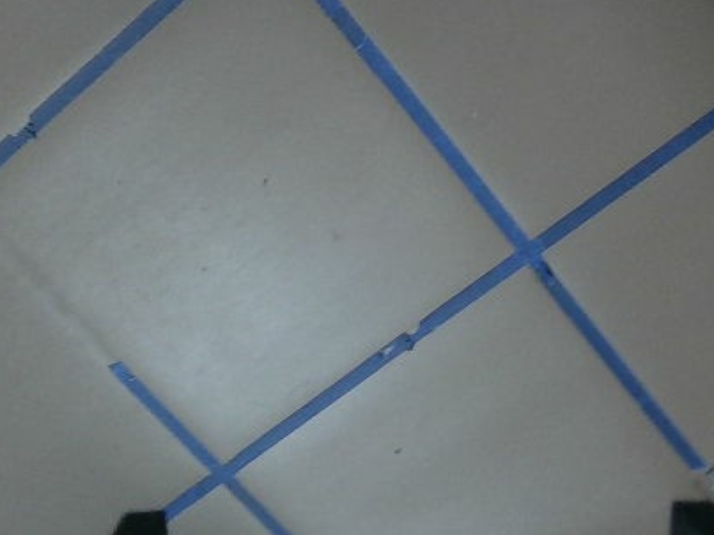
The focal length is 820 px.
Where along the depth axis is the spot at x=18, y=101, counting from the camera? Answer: 0.467 m
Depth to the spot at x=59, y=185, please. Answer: 0.483 m
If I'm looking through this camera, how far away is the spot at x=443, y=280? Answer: 0.496 m
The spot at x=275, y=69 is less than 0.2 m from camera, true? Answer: No
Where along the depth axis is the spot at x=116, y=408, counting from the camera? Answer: 0.534 m
